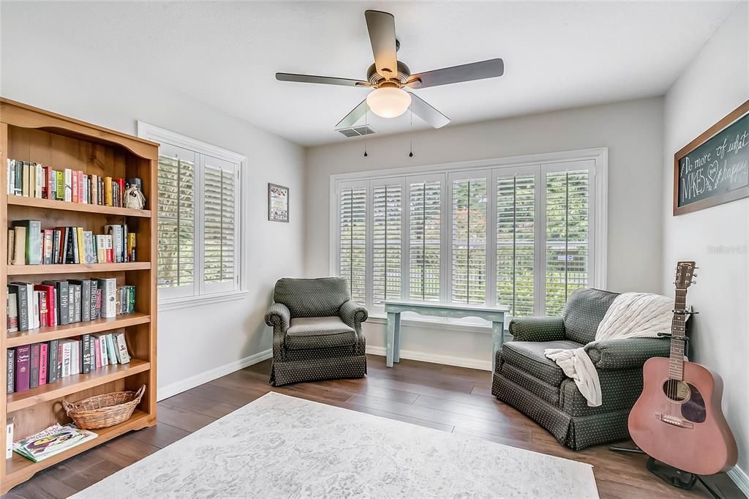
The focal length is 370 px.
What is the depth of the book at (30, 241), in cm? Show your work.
Edge pixels: (27, 219), (27, 264)
Actual span ≈ 25.6 cm
Span in pixels = 264 − 219 = 45 px
Distance from the camera = focal length × actual span ÷ span in pixels = 370 × 25.6 ÷ 45 = 210.5 cm
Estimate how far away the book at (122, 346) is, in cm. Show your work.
Edge pixels: (118, 332), (125, 363)
Actual span ≈ 23.1 cm
Span in pixels = √((125 − 118)² + (363 − 332)²) = 32 px
Distance from the camera = focal length × actual span ÷ span in pixels = 370 × 23.1 ÷ 32 = 267.1 cm
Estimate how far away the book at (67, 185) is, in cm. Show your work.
Edge pixels: (68, 168), (68, 201)
Actual span ≈ 20.4 cm
Span in pixels = 201 − 168 = 33 px
Distance from the camera = focal length × actual span ÷ span in pixels = 370 × 20.4 ÷ 33 = 228.7 cm
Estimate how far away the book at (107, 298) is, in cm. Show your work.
Edge pixels: (107, 278), (109, 318)
Actual span ≈ 27.5 cm
Span in pixels = √((109 − 107)² + (318 − 278)²) = 40 px
Distance from the camera = focal length × actual span ÷ span in pixels = 370 × 27.5 ÷ 40 = 254.4 cm
